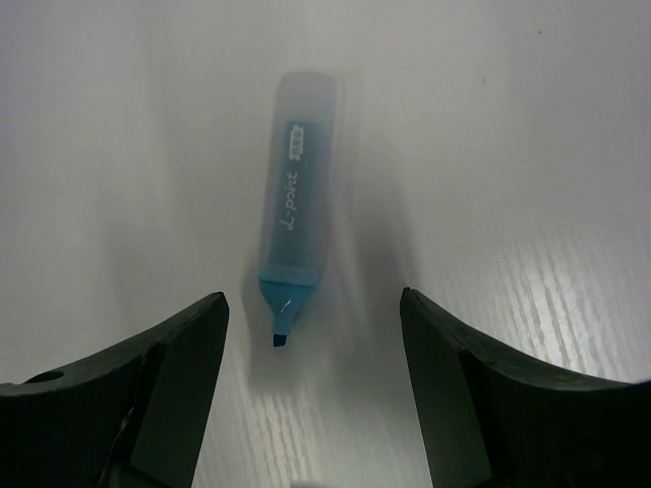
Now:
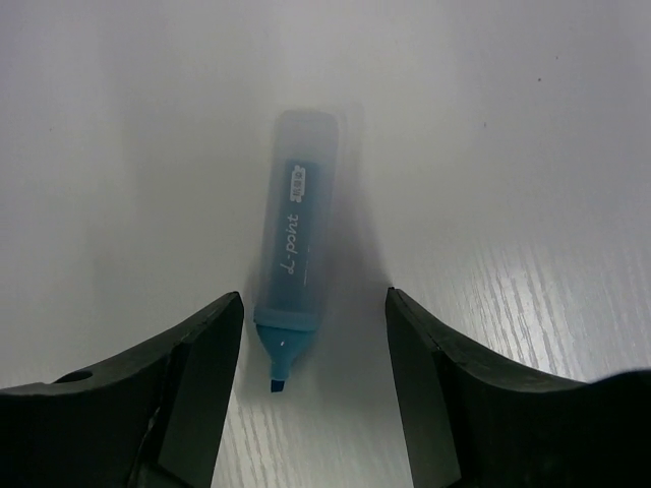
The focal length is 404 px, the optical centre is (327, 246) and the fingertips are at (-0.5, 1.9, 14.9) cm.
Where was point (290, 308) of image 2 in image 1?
[290, 263]
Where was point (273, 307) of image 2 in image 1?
[273, 263]
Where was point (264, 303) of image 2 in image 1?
[266, 260]
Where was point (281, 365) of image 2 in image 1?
[282, 319]
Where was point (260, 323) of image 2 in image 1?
[262, 278]
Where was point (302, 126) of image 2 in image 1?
[301, 88]
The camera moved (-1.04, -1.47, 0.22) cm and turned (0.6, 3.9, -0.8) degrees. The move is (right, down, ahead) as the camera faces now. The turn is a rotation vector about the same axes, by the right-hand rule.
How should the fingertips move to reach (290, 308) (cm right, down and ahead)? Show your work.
In image 1: (290, 263)
Lens distortion: small
Corrected for the turn = (290, 263) rotated by (-0.6, -3.9, 0.8) degrees = (262, 267)
Disparity in y = 267 - 308 = -41 px
Pixels from centre = 267 - 246 = 21 px
Depth = (focal length * move down - pixels from centre * move ahead) / disparity = (404 * (-1.47) - 21 * 0.22) / (-41) = (-593.88 - 4.62) / (-41) = -598.5 / (-41) = 14.6 cm
Right of the camera = (x - centre x) * depth / focal length = (290 - 327) * 14.6 / 404 = -1.3 cm
Down from the camera = (y - centre y) * depth / focal length = (308 - 246) * 14.6 / 404 = 2.2 cm
From the fingertips = (right, down, depth) - fingertips = (-1.3, 2.2, 14.6) - (-0.5, 1.9, 14.9) = (-0.8, 0.3, -0.3) cm
Between the fingers? yes
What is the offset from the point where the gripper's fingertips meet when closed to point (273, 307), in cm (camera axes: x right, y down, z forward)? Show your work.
In image 1: (273, 263)
Lens distortion: small
Corrected for the turn = (273, 263) rotated by (-0.6, -3.9, 0.8) degrees = (244, 267)
Disparity in y = 267 - 307 = -40 px
Pixels from centre = 267 - 246 = 21 px
Depth = (focal length * move down - pixels from centre * move ahead) / disparity = (404 * (-1.47) - 21 * 0.22) / (-40) = (-593.88 - 4.62) / (-40) = -598.5 / (-40) = 15.0 cm
Right of the camera = (x - centre x) * depth / focal length = (273 - 327) * 15.0 / 404 = -2.0 cm
Down from the camera = (y - centre y) * depth / focal length = (307 - 246) * 15.0 / 404 = 2.3 cm
From the fingertips = (right, down, depth) - fingertips = (-2.0, 2.3, 15.0) - (-0.5, 1.9, 14.9) = (-1.5, 0.4, 0.1) cm
Between the fingers? yes
